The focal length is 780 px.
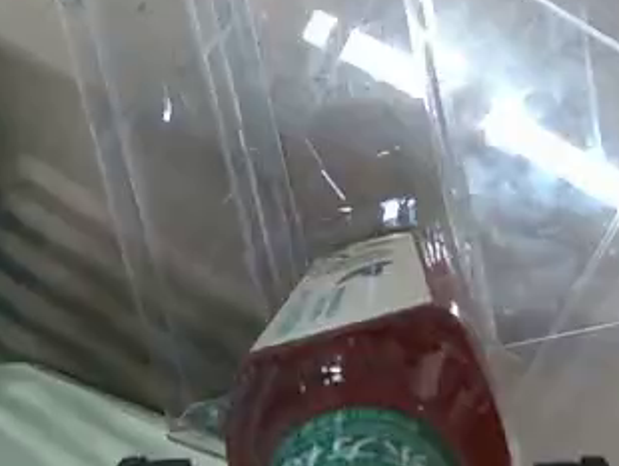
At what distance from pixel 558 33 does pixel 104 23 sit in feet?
0.68

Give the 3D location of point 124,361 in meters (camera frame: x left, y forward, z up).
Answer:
(0.089, 0.394, -0.063)

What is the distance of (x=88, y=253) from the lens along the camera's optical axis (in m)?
0.39

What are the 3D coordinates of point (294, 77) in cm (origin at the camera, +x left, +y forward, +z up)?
(0.6, 36.1, 7.2)

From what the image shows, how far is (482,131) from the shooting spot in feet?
1.16

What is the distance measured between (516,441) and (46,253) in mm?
246

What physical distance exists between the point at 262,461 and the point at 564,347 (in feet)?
0.81

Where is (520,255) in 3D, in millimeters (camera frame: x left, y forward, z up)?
(-100, 359, -10)

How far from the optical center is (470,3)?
0.35 m

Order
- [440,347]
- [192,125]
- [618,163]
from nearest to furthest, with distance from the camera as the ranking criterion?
[440,347]
[618,163]
[192,125]

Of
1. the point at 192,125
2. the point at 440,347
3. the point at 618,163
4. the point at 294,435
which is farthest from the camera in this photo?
the point at 192,125

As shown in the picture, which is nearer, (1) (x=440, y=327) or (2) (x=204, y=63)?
(1) (x=440, y=327)

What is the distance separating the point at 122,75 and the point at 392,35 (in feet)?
0.41

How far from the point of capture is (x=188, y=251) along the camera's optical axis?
38.0 centimetres

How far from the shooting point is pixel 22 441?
405 millimetres

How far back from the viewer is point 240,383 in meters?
0.17

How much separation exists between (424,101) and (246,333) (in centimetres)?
14.0

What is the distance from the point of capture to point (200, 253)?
14.95 inches

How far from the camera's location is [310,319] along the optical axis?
0.19 m

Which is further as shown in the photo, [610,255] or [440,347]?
[610,255]

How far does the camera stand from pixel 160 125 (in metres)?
0.37

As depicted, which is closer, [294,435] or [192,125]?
[294,435]

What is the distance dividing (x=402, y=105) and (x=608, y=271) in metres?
0.13
